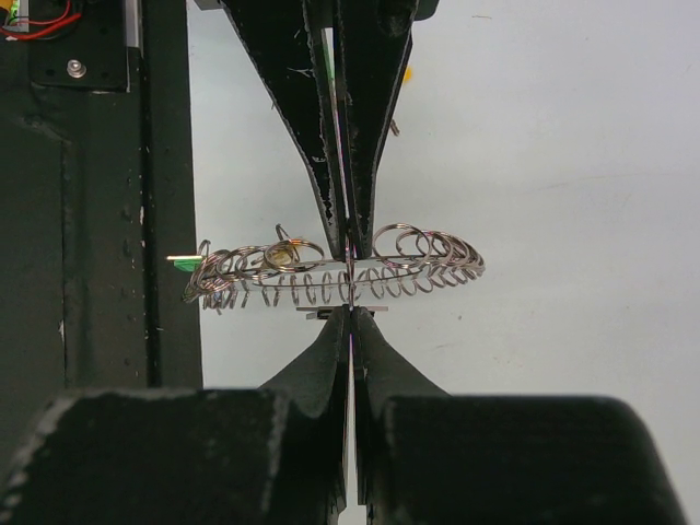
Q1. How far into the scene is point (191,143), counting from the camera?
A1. Somewhere near 0.383 m.

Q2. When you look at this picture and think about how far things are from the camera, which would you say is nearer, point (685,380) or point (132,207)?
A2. Point (132,207).

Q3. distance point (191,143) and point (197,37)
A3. I get 0.103 m.

